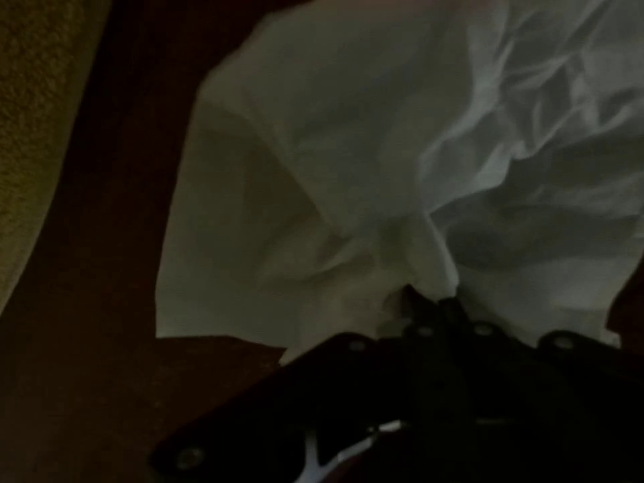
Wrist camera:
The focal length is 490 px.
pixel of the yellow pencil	No yellow pencil visible.
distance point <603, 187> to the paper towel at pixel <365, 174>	0.07 m.
